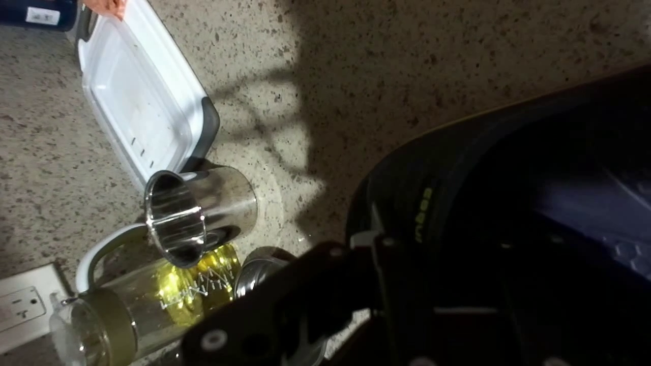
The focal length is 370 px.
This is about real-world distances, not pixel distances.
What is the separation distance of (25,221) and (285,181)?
0.312 m

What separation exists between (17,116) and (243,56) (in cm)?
34.5

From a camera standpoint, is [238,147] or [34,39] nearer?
[238,147]

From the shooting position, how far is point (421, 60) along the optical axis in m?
0.291

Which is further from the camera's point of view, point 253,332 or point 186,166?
point 186,166

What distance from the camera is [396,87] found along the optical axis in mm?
307

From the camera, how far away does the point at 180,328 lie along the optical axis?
1.346 ft

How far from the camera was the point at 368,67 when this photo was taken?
31.7cm

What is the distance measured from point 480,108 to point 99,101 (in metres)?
0.545

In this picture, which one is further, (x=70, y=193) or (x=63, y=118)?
(x=63, y=118)

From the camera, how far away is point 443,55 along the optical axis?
28.1 cm

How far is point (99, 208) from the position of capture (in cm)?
49.8

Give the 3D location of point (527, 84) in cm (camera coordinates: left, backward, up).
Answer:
(-13.6, -25.5, 6.8)

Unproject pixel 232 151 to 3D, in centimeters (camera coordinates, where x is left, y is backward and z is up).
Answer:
(11.3, -43.9, 3.8)

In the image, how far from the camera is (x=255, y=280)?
436 mm

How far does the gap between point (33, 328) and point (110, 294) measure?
0.298 ft

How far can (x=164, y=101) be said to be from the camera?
48.2cm

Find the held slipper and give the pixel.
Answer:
(402, 188)
